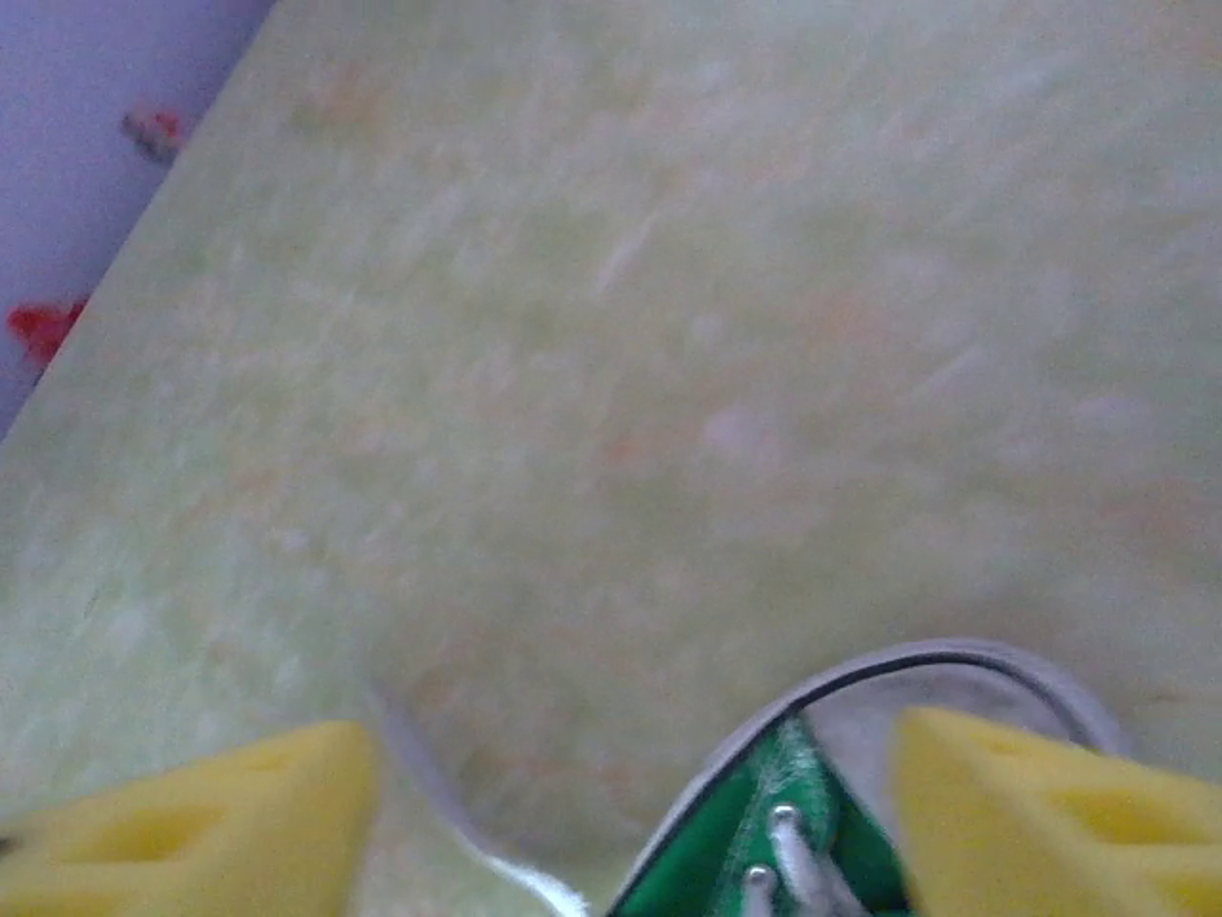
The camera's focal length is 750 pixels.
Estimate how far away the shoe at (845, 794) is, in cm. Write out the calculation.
Actual size ≈ 5.1 cm
Edges: (777, 701), (900, 870)
Size in pixels = √((900 − 777)² + (870 − 701)²) = 209 px
Distance = focal length × actual size ÷ size in pixels = 750 × 5.1 ÷ 209 = 18.3 cm
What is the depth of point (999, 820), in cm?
6.8
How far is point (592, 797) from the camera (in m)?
0.251
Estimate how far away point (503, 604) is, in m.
0.291
